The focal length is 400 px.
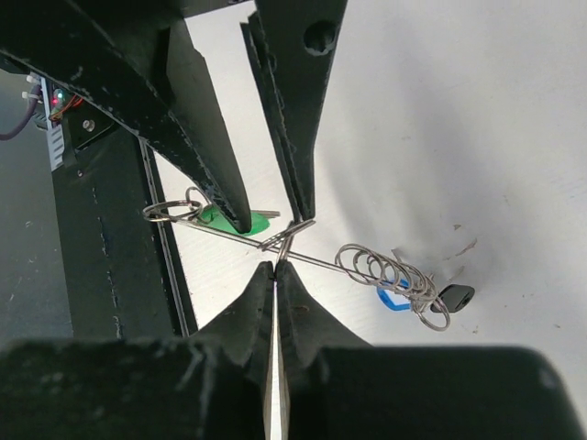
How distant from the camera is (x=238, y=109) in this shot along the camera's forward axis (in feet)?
1.231

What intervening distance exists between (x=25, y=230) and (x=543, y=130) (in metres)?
0.540

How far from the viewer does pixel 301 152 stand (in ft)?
0.387

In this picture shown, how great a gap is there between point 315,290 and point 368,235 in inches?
2.37

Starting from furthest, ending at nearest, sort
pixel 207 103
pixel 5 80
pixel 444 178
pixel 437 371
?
1. pixel 5 80
2. pixel 444 178
3. pixel 207 103
4. pixel 437 371

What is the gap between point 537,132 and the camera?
0.276 metres

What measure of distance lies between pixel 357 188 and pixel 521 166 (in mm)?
114

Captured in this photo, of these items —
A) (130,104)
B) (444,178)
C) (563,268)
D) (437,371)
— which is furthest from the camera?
(444,178)

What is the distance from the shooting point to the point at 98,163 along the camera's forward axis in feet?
1.427

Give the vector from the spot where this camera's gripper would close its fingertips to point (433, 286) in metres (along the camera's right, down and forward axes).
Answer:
(0.104, 0.027, 0.130)

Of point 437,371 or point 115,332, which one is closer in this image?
point 437,371

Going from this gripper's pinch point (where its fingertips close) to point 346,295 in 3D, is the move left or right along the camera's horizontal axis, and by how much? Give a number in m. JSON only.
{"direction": "right", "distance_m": 0.047}

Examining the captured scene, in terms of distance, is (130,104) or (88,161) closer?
(130,104)

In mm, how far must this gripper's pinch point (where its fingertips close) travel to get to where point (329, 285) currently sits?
171

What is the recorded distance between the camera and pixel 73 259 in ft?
1.398

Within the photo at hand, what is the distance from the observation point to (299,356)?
0.066 meters

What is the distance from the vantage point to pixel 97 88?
8.5cm

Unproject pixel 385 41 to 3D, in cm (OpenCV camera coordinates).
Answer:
(7.6, -14.7, 32.9)

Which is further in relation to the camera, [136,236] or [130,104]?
[136,236]

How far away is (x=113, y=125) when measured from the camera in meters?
0.429

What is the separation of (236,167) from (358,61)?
23.3 centimetres

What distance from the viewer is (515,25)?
0.961ft

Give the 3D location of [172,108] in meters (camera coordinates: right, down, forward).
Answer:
(-0.030, -0.027, 0.097)

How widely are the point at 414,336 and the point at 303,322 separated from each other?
0.724ft

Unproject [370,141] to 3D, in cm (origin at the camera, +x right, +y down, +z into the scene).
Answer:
(6.1, -6.3, 32.0)

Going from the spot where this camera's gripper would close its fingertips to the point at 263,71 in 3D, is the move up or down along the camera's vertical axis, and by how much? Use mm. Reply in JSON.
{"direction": "up", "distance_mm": 55}
